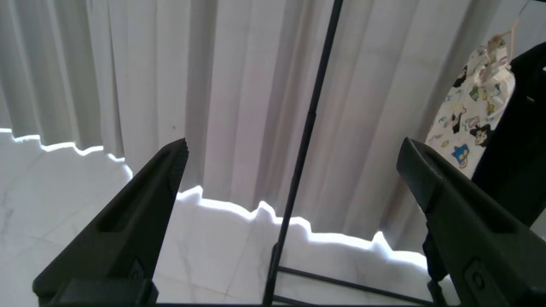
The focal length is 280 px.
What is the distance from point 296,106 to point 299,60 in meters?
0.208

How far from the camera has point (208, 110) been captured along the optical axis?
1.392 m

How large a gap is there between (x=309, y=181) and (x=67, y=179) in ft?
4.122

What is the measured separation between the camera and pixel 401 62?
42.70 inches

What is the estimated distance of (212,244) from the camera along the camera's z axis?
1.237 metres

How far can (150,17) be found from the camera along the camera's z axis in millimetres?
1234

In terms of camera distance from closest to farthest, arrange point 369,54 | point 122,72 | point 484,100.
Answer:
point 484,100, point 369,54, point 122,72

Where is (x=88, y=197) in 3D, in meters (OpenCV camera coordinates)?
(-0.896, 0.211, 1.338)

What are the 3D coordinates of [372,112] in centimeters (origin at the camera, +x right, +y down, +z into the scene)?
(44.0, -18.5, 121.0)

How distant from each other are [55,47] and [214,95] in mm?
929

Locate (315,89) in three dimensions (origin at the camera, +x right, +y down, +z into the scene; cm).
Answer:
(11.5, -17.1, 73.6)

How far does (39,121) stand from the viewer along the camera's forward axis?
1620 mm

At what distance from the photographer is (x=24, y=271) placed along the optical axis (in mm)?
971

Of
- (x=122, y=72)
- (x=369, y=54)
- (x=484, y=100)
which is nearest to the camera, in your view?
(x=484, y=100)

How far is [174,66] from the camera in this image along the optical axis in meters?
1.310

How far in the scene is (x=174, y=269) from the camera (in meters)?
1.091

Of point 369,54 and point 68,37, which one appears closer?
point 369,54

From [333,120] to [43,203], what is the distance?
54.80 inches

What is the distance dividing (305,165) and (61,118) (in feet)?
4.837

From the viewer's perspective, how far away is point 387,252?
1.365m

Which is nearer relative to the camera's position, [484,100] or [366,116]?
[484,100]

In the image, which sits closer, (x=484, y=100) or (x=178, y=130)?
(x=484, y=100)

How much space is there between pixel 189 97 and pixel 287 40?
0.550m
